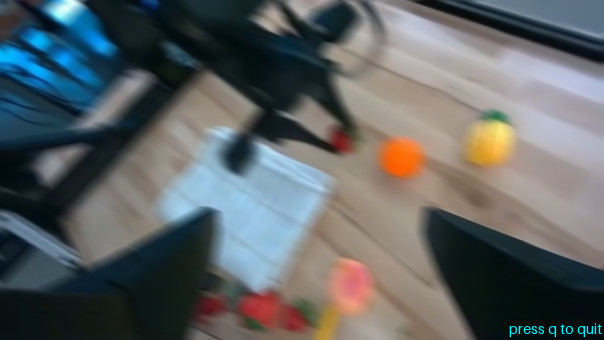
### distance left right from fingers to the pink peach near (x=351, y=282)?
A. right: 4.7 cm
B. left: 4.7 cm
A

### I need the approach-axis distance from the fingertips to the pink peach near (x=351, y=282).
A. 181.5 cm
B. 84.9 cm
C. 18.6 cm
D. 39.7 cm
C

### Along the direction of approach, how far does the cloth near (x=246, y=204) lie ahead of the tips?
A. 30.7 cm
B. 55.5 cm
A

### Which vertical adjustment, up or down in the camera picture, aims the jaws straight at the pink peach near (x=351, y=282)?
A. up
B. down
B

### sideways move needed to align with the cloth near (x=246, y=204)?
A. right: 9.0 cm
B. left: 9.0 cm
B

